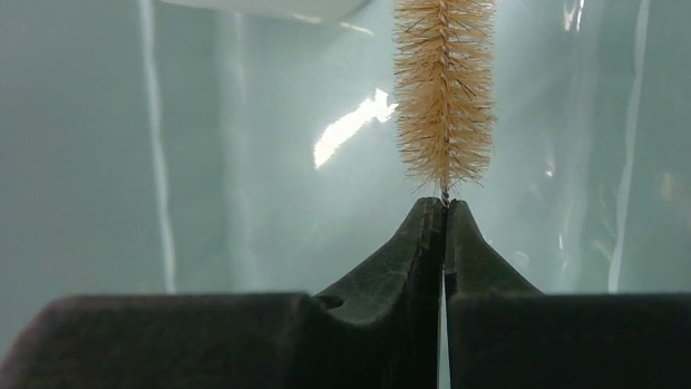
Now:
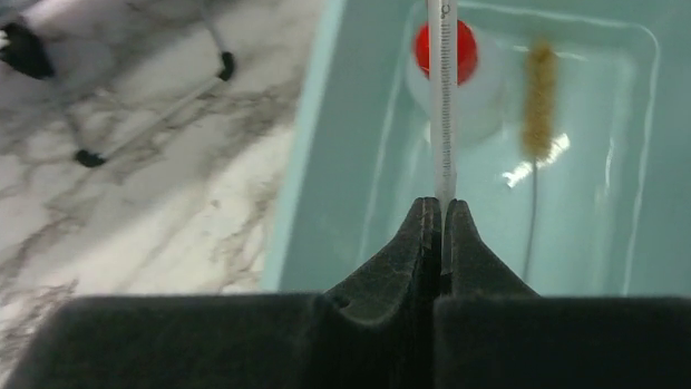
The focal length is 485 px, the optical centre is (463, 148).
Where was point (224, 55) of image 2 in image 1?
out of view
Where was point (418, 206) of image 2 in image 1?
on the gripper
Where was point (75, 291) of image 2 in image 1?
out of view
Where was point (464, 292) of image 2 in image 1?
on the gripper
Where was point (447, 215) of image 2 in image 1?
on the gripper
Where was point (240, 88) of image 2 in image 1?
out of view
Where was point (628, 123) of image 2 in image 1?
out of view
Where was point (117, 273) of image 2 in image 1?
out of view
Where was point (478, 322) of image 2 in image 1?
on the gripper
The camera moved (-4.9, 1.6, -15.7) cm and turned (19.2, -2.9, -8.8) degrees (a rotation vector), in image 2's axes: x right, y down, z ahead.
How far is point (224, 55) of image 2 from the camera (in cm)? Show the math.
Match in image 1: out of view, so can't triangulate
Depth by eye ≈ 40.7 cm
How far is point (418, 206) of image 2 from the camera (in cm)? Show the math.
Match in image 1: it moves with the camera, so can't triangulate
Depth by eye ≈ 13.4 cm
